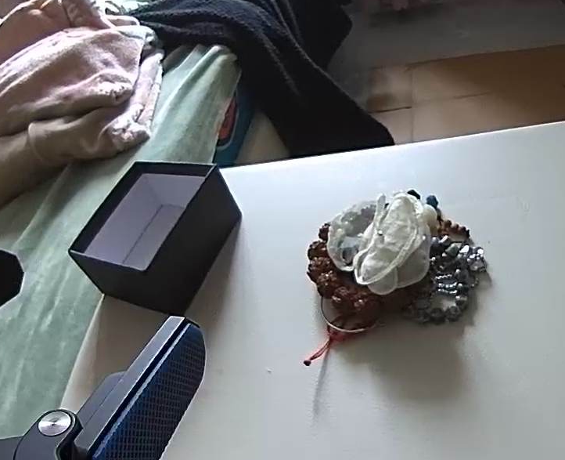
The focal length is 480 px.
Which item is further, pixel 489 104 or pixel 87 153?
pixel 489 104

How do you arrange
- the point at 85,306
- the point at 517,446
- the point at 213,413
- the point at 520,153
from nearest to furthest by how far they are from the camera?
the point at 517,446 → the point at 213,413 → the point at 520,153 → the point at 85,306

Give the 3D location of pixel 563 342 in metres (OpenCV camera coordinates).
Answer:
(0.162, 0.071, 0.246)

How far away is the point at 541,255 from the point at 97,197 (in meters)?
0.474

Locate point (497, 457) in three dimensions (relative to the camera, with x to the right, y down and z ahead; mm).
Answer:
(107, 126, 221)

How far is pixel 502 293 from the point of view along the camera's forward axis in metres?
0.287

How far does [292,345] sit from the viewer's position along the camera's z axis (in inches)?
12.77

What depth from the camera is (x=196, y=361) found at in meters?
0.112

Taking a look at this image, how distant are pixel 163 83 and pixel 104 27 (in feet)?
0.533

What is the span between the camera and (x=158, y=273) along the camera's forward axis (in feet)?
1.136

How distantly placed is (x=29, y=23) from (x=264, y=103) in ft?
1.595

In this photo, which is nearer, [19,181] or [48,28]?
[19,181]

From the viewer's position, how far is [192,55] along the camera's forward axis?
29.72 inches

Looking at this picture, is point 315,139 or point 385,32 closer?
point 315,139

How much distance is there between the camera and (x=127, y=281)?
365 mm

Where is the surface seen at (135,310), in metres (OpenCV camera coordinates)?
(-0.127, 0.069, 0.396)

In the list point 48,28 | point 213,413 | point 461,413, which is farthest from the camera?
point 48,28

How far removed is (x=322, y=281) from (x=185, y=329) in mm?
221

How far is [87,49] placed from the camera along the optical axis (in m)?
0.647

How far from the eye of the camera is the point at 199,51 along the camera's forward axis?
0.759m

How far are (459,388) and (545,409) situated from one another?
5.2 cm

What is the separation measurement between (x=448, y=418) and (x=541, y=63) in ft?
3.971

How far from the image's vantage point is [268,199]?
435mm
